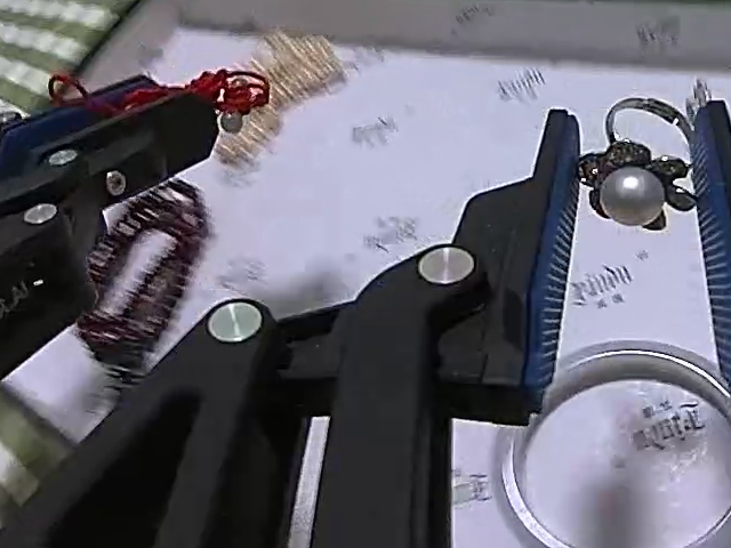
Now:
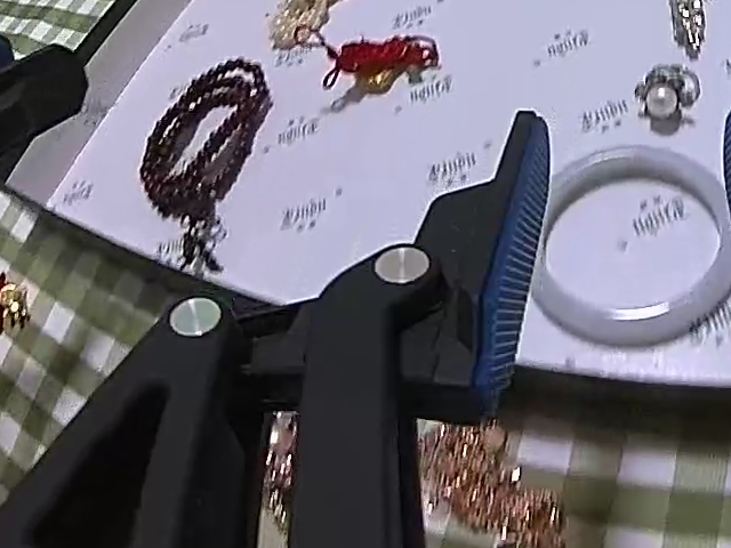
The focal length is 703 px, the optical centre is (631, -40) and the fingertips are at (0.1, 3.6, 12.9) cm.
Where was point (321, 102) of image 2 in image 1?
[268, 237]
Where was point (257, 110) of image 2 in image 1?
[196, 244]
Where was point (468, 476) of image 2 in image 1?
out of view
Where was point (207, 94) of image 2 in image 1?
[144, 218]
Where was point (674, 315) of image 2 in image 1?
out of view
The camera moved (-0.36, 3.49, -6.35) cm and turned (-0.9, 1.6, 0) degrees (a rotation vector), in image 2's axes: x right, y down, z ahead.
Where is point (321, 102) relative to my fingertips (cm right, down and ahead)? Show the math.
Same point in image 1: (268, 237)
Lens distortion: too large to triangulate
Estimated depth ≈ 26.9 cm
Right of the camera ≈ -13.0 cm
Down from the camera ≈ 5.9 cm
From the fingertips = (right, down, depth) − fingertips = (-13.0, 5.9, 26.9) − (0.1, 3.6, 12.9) = (-13.1, 2.3, 14.0) cm
Between the fingers? no
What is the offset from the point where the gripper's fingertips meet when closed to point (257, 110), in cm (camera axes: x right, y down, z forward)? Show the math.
Same point in image 1: (196, 244)
Lens distortion: too large to triangulate
Estimated depth ≈ 26.1 cm
Right of the camera ≈ -15.8 cm
Down from the camera ≈ 6.3 cm
From the fingertips = (right, down, depth) − fingertips = (-15.8, 6.3, 26.1) − (0.1, 3.6, 12.9) = (-15.9, 2.7, 13.2) cm
Between the fingers? no
